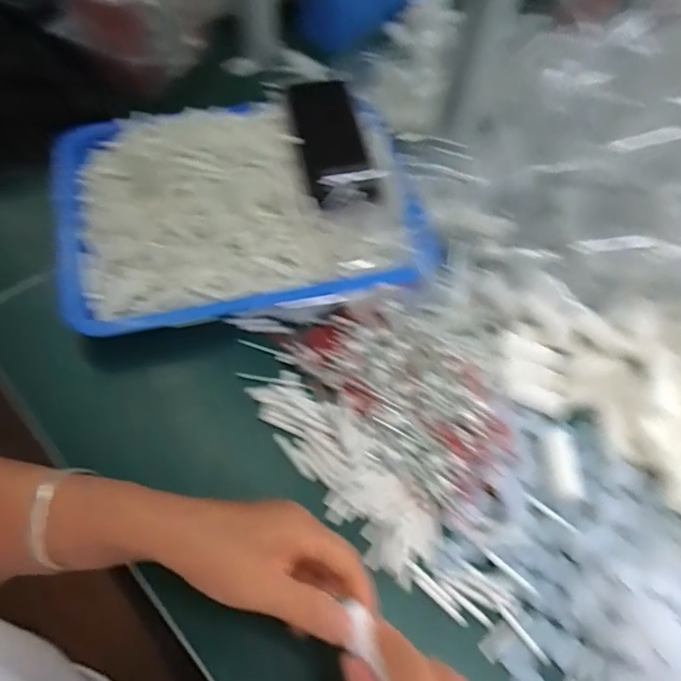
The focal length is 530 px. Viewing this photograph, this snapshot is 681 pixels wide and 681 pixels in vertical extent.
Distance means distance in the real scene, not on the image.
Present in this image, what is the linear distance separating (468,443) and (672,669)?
0.180 m

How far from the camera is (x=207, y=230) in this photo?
0.471 metres

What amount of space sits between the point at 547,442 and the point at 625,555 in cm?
9.2

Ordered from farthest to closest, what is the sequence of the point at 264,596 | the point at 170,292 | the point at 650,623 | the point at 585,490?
the point at 170,292 → the point at 585,490 → the point at 650,623 → the point at 264,596

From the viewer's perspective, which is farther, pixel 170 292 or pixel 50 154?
pixel 50 154

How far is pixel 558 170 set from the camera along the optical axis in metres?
0.483

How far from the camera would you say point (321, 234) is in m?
0.484

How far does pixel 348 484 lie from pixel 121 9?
1.594 ft

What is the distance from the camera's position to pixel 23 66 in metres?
0.576

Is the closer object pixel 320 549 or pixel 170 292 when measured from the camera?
pixel 320 549

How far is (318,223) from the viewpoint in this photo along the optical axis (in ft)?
1.591

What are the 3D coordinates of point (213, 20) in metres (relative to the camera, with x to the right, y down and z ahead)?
(-0.141, -0.356, 0.591)

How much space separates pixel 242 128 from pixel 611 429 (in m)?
0.419

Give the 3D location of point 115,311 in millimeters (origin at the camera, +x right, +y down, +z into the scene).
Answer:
(-188, -24, 443)

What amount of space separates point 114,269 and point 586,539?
432 mm

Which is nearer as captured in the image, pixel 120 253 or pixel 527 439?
pixel 527 439

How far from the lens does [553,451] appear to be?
1.359 feet

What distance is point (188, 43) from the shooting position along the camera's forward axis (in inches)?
23.55

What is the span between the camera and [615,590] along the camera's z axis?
35.2 cm

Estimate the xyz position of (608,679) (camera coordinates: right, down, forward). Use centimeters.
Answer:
(16.8, 21.3, 33.3)

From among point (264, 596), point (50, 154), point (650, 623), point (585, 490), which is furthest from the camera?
point (50, 154)

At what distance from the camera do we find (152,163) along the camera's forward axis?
502mm

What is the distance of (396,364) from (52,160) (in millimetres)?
402
